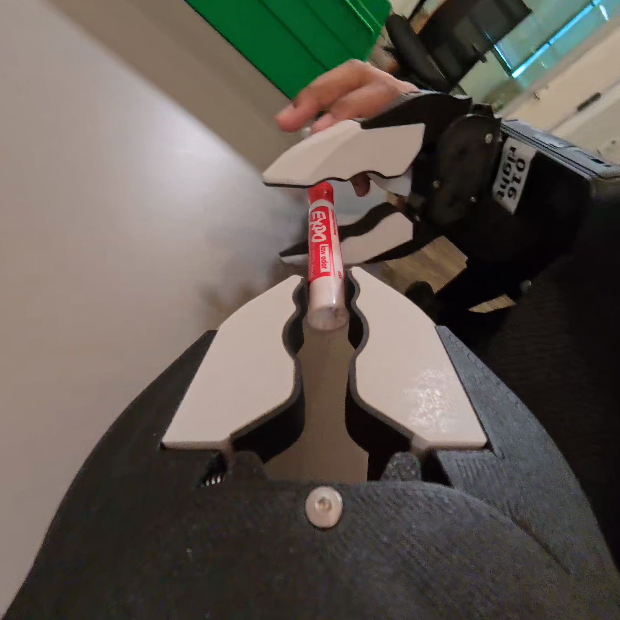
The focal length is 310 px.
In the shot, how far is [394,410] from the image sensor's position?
0.070 m

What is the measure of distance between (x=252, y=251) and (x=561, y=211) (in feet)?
0.594

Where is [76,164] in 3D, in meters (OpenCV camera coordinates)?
(-0.124, -0.078, 0.169)

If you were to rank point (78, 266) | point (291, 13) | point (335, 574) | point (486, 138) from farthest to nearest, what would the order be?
point (291, 13) → point (486, 138) → point (78, 266) → point (335, 574)

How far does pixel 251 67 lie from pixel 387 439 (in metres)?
0.379

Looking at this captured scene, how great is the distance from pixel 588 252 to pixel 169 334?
338mm

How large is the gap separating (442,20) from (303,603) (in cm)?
292.5

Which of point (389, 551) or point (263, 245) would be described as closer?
point (389, 551)

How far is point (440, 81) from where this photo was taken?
189.2 cm

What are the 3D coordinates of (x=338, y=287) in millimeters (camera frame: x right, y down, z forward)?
(13, -10, 134)

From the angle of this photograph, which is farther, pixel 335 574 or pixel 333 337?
pixel 333 337

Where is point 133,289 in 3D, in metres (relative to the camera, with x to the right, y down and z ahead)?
(-0.088, -0.011, 0.161)

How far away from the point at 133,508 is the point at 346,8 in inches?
14.05

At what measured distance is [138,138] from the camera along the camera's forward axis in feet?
0.653

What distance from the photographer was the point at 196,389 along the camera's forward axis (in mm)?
77

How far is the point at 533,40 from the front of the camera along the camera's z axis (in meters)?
3.978

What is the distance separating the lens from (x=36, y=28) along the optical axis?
0.188m

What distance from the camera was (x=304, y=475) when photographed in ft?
0.567

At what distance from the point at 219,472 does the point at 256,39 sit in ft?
1.236

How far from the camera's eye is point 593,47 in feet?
8.335

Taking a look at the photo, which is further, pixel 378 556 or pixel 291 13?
pixel 291 13

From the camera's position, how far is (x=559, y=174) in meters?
0.145

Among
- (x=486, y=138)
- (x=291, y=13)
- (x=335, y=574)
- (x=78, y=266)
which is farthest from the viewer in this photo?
(x=291, y=13)
